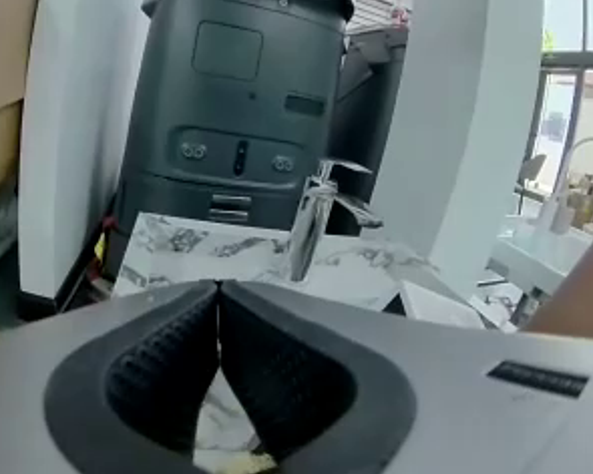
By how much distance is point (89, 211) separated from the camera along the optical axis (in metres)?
0.816

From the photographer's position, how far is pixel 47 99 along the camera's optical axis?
17.04 inches

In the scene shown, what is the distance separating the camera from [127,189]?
69.3cm

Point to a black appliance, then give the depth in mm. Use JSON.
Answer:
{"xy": [236, 95], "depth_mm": 635}

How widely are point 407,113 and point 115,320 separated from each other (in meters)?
0.742

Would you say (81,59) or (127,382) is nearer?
(127,382)

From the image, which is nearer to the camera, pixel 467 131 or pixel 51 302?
pixel 467 131

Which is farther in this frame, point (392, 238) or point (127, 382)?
point (392, 238)

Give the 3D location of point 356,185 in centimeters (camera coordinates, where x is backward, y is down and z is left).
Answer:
(-107.7, -17.0, -21.2)

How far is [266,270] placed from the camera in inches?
17.70

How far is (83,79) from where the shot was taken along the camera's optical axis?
0.520 metres

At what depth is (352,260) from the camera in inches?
20.59

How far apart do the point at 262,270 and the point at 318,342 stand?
14.55 inches

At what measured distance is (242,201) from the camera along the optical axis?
0.763 meters

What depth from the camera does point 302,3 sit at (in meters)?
0.595

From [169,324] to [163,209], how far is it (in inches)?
26.98

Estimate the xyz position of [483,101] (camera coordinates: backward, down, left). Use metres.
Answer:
(-0.511, -0.221, -0.360)

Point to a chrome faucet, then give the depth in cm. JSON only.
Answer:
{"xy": [310, 217], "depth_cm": 40.4}

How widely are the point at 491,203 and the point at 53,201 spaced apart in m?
0.942
